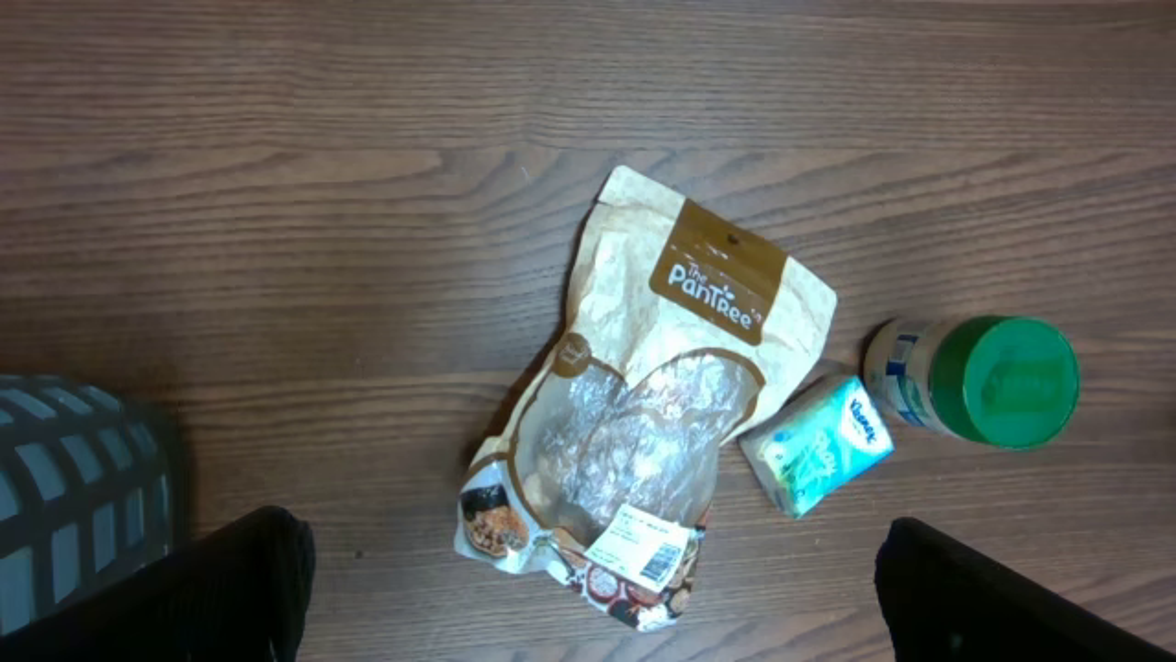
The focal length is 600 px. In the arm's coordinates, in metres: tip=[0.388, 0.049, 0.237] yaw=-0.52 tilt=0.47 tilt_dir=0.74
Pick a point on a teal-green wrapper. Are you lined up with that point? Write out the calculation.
Teal-green wrapper: pixel (822, 440)
Spot straight below the gripper: (523, 394)
Offset right in the image ≈ 0.166 m
Offset up in the image ≈ -0.026 m
Image right, in the arm's axes = (cos(yaw), sin(yaw)) = (cos(-0.52), sin(-0.52)) = (0.868, -0.497)
Image up, in the arm's axes = (-sin(yaw), cos(yaw)) = (0.497, 0.868)
Move = offset right * image right + offset up * image up = 0.166 * (0.868, -0.497) + (-0.026) * (0.497, 0.868) = (0.131, -0.105) m
New position = tip + move = (0.388, 0.049) + (0.131, -0.105) = (0.519, -0.056) m
Distance to move = sqrt(0.131^2 + (-0.105)^2) = 0.168 m
Lined up (within 0.02 m)? 0.168 >= 0.02, so no
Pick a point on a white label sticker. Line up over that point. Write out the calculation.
White label sticker: pixel (638, 548)
Spot straight below the gripper: (523, 394)
Offset right in the image ≈ 0.059 m
Offset up in the image ≈ -0.078 m
Image right, in the arm's axes = (cos(yaw), sin(yaw)) = (cos(-0.52), sin(-0.52)) = (0.868, -0.497)
Image up, in the arm's axes = (-sin(yaw), cos(yaw)) = (0.497, 0.868)
Move = offset right * image right + offset up * image up = 0.059 * (0.868, -0.497) + (-0.078) * (0.497, 0.868) = (0.012, -0.097) m
New position = tip + move = (0.388, 0.049) + (0.012, -0.097) = (0.400, -0.048) m
Distance to move = sqrt(0.012^2 + (-0.097)^2) = 0.098 m
Lined up before the move (within 0.02 m)? 0.098 >= 0.02, so no
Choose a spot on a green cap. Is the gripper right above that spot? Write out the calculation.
Green cap: pixel (1002, 385)
Spot straight below the gripper: (523, 394)
Offset right in the image ≈ 0.229 m
Offset up in the image ≈ 0.009 m
Image right, in the arm's axes = (cos(yaw), sin(yaw)) = (cos(-0.52), sin(-0.52)) = (0.868, -0.497)
Image up, in the arm's axes = (-sin(yaw), cos(yaw)) = (0.497, 0.868)
Move = offset right * image right + offset up * image up = 0.229 * (0.868, -0.497) + 0.009 * (0.497, 0.868) = (0.203, -0.106) m
New position = tip + move = (0.388, 0.049) + (0.203, -0.106) = (0.591, -0.057) m
Distance to move = sqrt(0.203^2 + (-0.106)^2) = 0.229 m
Lined up (within 0.02 m)? 0.229 >= 0.02, so no
